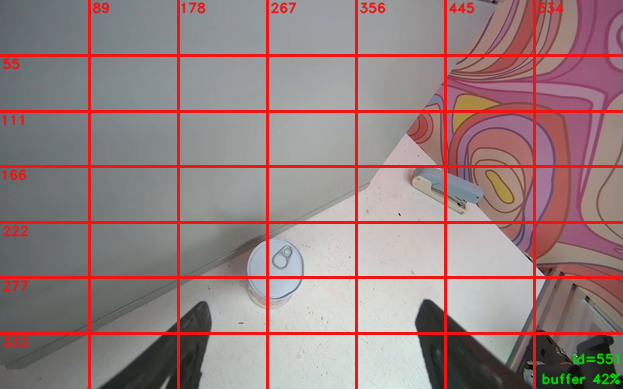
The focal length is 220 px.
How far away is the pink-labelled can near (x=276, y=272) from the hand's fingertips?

0.201 m

